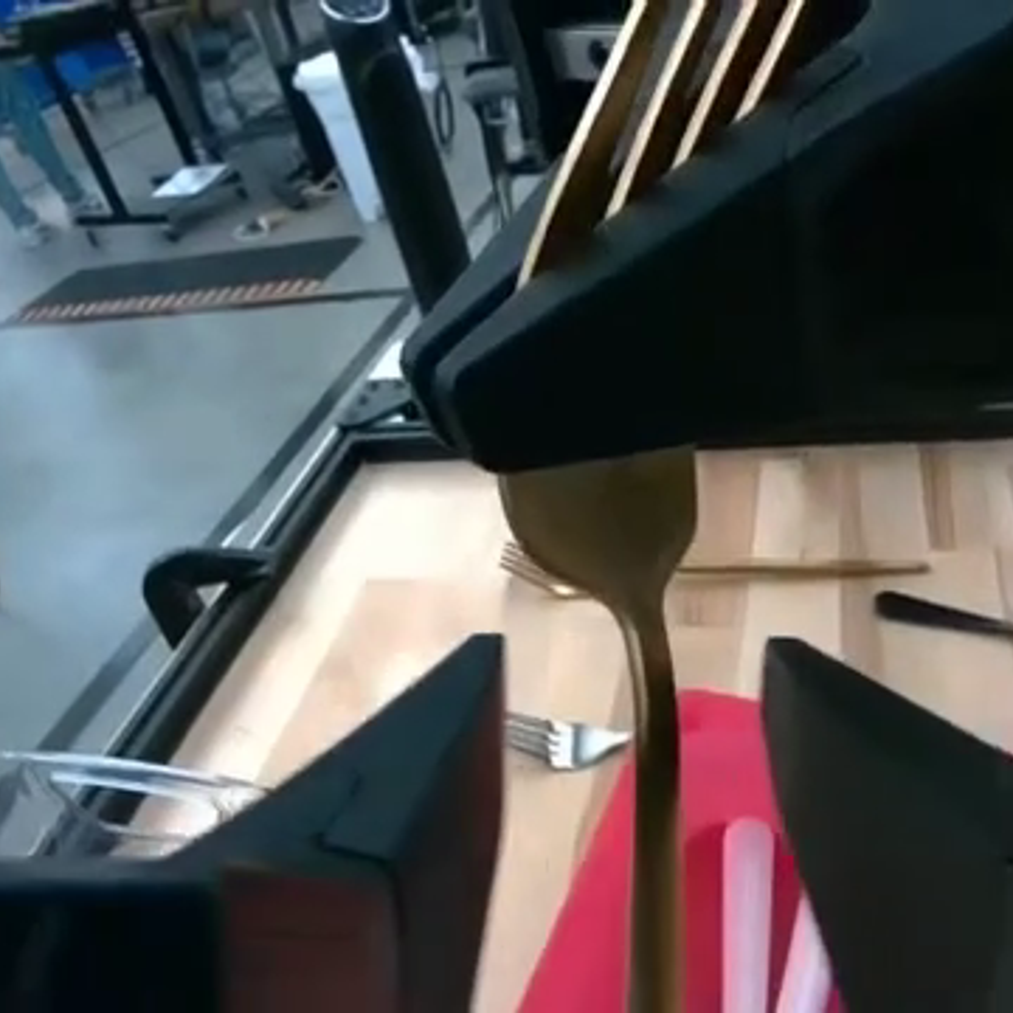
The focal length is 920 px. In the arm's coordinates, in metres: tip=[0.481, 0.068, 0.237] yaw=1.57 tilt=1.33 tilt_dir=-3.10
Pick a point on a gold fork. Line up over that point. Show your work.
Gold fork: pixel (637, 536)
Going straight down, the gripper lands at: (638, 673)
Offset right in the image ≈ 0.002 m
Offset up in the image ≈ 0.007 m
Image right, in the arm's axes = (cos(yaw), sin(yaw)) = (cos(1.57), sin(1.57)) = (0.001, 1.000)
Image up, in the arm's axes = (-sin(yaw), cos(yaw)) = (-1.000, 0.001)
Move = offset right × image right + offset up × image up = 0.002 × (0.001, 1.000) + 0.007 × (-1.000, 0.001) = (-0.007, 0.002) m
Target = tip + move = (0.481, 0.068) + (-0.007, 0.002) = (0.474, 0.070) m
Distance to move = √((-0.007)² + 0.002²) = 0.007 m
Lined up before moving (within 0.02 m)? 0.007 < 0.02, so yes
